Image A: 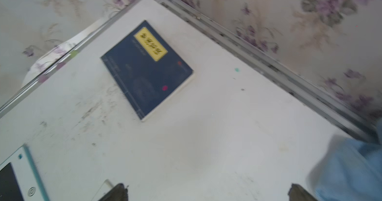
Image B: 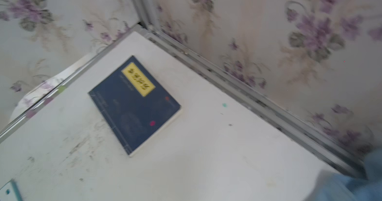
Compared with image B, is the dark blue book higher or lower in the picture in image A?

higher

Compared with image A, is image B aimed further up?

yes

